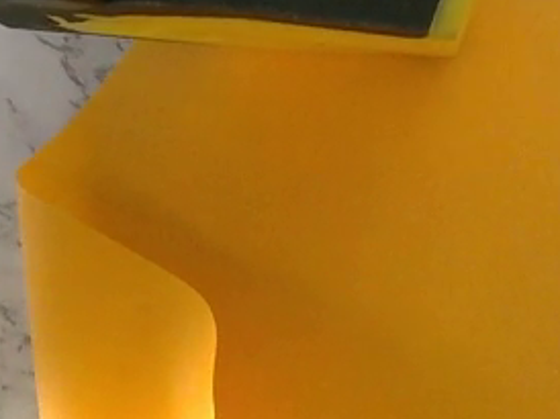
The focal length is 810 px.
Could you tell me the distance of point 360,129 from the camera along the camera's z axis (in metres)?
0.126

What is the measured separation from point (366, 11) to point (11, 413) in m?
0.081

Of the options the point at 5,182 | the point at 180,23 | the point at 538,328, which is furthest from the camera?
the point at 5,182

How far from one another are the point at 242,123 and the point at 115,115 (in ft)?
0.073

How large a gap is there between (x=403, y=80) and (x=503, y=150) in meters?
0.018

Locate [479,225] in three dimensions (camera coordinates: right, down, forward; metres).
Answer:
(0.028, 0.002, 0.118)

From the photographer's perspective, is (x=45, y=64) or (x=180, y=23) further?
(x=45, y=64)

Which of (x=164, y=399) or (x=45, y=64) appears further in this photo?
(x=45, y=64)

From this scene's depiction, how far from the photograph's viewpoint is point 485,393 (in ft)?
0.362

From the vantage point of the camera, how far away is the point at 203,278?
12.2 cm

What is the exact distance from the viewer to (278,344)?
11.7 cm

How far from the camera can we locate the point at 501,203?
118 millimetres

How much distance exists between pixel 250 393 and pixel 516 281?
1.58 inches

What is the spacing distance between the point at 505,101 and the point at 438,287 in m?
0.030

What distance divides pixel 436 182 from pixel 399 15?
0.038 meters

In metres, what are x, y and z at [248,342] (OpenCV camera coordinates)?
(-0.005, 0.019, 0.118)

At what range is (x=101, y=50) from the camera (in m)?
0.141

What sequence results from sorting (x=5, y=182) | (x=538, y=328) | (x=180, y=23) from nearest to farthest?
(x=180, y=23), (x=538, y=328), (x=5, y=182)

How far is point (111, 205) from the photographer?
0.128 m

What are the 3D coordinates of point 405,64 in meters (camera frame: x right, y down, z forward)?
(0.019, -0.022, 0.127)

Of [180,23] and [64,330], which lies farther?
[64,330]

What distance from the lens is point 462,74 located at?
126mm

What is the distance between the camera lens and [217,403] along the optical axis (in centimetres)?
11.5
